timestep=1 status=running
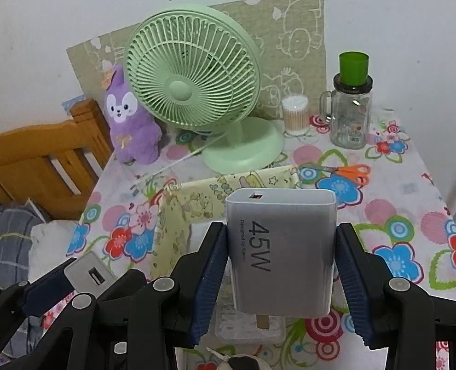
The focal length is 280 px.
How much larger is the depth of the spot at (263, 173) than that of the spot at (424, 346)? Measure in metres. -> 0.351
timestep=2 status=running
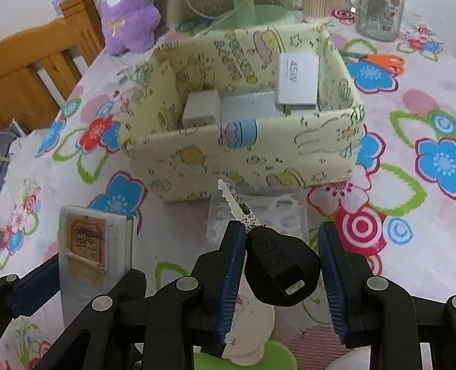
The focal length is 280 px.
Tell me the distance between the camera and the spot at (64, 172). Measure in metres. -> 0.362
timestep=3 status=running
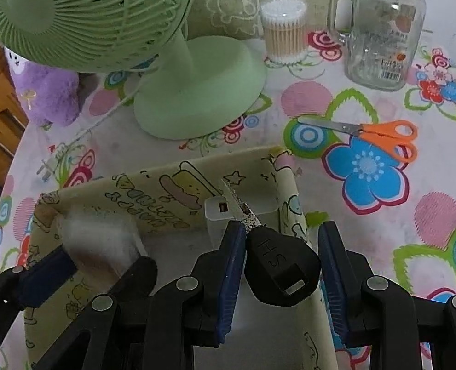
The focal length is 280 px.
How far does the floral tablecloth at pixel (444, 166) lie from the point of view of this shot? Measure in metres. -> 0.217
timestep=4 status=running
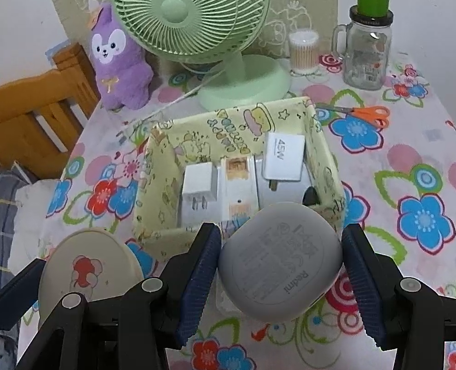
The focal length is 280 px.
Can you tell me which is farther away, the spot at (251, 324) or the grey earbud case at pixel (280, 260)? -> spot at (251, 324)
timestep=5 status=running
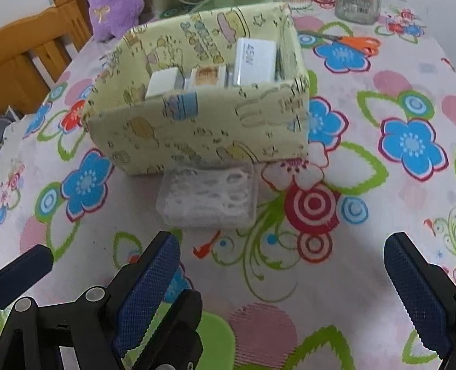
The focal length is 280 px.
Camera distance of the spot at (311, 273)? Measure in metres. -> 0.214
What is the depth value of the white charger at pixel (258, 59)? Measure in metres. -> 0.285
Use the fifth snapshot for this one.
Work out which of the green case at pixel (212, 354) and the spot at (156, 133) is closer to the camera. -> green case at pixel (212, 354)
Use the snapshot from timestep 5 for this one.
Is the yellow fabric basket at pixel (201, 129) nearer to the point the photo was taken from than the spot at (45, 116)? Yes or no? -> Yes
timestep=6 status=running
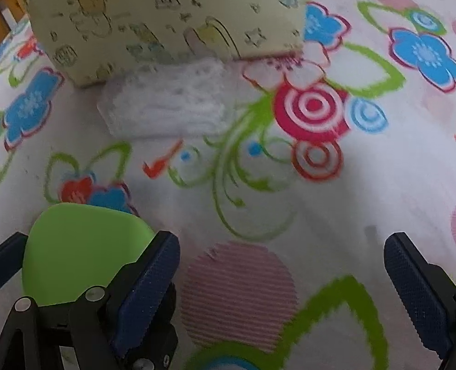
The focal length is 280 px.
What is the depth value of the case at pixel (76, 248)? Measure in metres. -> 0.130
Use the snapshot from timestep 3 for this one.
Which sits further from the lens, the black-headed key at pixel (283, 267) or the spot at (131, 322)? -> black-headed key at pixel (283, 267)
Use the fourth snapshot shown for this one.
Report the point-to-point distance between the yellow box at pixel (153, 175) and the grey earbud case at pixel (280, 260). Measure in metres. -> 0.232
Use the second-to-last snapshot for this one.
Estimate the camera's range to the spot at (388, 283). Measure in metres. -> 0.192
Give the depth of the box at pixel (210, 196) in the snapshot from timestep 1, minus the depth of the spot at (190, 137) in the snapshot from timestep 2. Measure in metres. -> 0.221
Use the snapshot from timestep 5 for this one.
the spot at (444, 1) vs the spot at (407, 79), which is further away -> spot at (444, 1)
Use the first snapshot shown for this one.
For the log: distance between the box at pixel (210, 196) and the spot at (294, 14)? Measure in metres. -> 0.383
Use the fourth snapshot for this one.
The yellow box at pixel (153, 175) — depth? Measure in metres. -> 0.311
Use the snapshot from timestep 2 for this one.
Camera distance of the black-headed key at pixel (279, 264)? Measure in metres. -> 0.113
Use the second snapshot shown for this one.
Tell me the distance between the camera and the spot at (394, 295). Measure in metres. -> 0.066
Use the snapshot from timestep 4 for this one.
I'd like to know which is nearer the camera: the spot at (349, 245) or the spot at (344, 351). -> spot at (349, 245)
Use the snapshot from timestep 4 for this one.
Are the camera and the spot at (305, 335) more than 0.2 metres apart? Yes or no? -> Yes
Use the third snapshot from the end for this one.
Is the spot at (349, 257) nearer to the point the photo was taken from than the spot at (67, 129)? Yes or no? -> Yes
